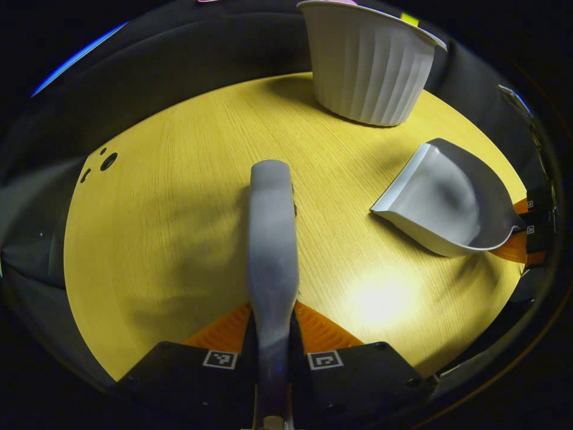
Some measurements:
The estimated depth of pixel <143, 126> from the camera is 27.7 cm.
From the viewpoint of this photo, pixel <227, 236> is 17.5 cm away.
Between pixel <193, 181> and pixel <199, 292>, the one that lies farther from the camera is pixel <193, 181>.
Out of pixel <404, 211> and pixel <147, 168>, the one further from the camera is pixel <147, 168>.
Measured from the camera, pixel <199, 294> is 14.9 cm away.
